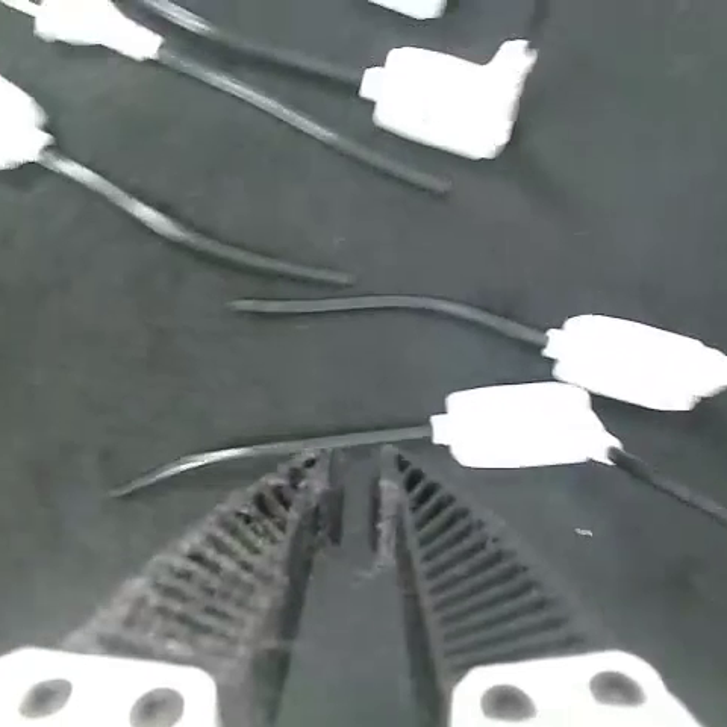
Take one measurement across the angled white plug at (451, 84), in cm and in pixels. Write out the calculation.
Physical span ≈ 5.7 cm
Edges: (382, 64), (518, 105)
Apparent span = √((518 − 382)² + (105 − 64)²) = 142 px
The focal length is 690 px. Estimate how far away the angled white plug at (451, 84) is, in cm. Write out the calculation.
Distance = focal length × physical span ÷ apparent span = 690 × 5.7 ÷ 142 = 27.7 cm
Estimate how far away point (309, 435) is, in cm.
27.3
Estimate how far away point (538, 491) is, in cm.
27.9
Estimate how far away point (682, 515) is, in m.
0.285
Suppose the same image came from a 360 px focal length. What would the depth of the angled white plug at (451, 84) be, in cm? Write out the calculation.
Distance = focal length × physical span ÷ apparent span = 360 × 5.7 ÷ 142 = 14.5 cm
